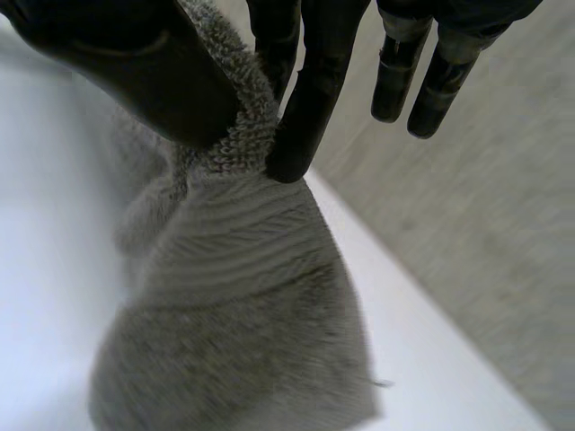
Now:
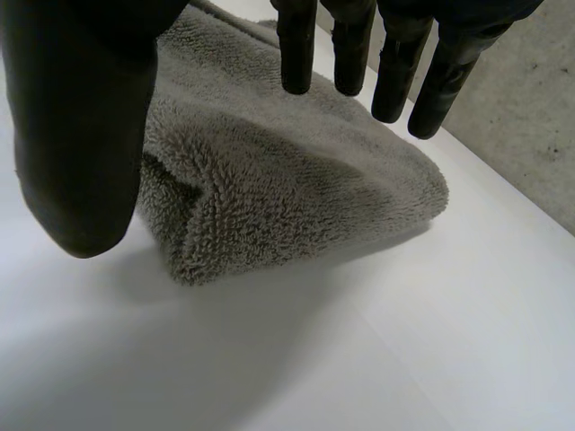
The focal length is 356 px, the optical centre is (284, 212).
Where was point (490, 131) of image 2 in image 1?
[366, 202]
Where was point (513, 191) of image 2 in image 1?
[380, 254]
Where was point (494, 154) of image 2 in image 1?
[369, 221]
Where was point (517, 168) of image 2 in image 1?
[384, 234]
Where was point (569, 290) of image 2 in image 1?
[401, 340]
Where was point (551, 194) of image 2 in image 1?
[407, 257]
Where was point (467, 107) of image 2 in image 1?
[350, 180]
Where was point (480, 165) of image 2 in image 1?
[356, 230]
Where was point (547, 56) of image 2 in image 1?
[404, 150]
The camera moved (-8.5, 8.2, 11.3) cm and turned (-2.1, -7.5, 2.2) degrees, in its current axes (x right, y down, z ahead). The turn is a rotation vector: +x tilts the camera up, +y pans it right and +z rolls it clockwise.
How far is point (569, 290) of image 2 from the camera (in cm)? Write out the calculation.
In image 1: (401, 340)
Lens distortion: small
Corrected for the turn = (401, 340) rotated by (2.1, 7.5, -2.2) degrees = (458, 326)
Disparity in x = 458 − 569 = -111 px
Pixels from centre = 458 − 284 = 174 px
Depth = (focal length × move right − pixels from centre × move ahead) / disparity = (356 × (-8.5) − 174 × 11.3) / (-111) = (-3026 − 1966.2) / (-111) = -4992.2 / (-111) = 45.0 cm
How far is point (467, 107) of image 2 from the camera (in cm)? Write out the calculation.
In image 1: (350, 180)
Lens distortion: small
Corrected for the turn = (350, 180) rotated by (2.1, 7.5, -2.2) degrees = (398, 162)
Disparity in x = 398 − 467 = -69 px
Pixels from centre = 398 − 284 = 114 px
Depth = (focal length × move right − pixels from centre × move ahead) / disparity = (356 × (-8.5) − 114 × 11.3) / (-69) = (-3026 − 1288.2) / (-69) = -4314.2 / (-69) = 62.5 cm
